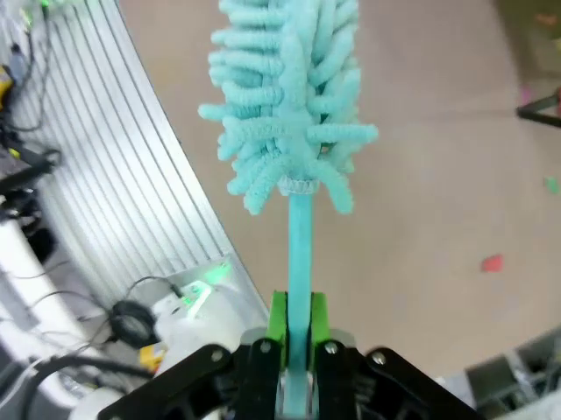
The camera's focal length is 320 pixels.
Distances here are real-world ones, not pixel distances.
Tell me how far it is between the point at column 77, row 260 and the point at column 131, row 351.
Roughly 10.0 inches.
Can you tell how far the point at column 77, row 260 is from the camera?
It's roughly 26.1 inches from the lens.
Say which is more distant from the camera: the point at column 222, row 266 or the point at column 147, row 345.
The point at column 147, row 345, it's more distant.
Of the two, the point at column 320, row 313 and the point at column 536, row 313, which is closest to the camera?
The point at column 320, row 313 is closer.
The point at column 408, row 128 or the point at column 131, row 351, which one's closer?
It looks like the point at column 408, row 128 is nearer.
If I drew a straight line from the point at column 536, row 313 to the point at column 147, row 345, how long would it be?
31.4 inches or so.
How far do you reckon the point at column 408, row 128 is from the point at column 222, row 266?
I'd say 16.0 inches.
